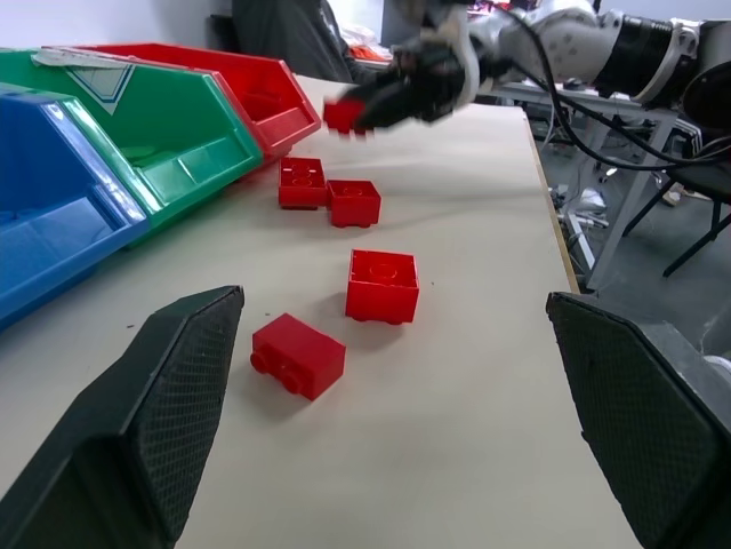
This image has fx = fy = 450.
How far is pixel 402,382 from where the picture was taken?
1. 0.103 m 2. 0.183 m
2. 0.183 m
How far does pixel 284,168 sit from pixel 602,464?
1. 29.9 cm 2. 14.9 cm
1. 29.9 cm
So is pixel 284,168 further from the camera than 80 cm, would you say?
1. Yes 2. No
2. No
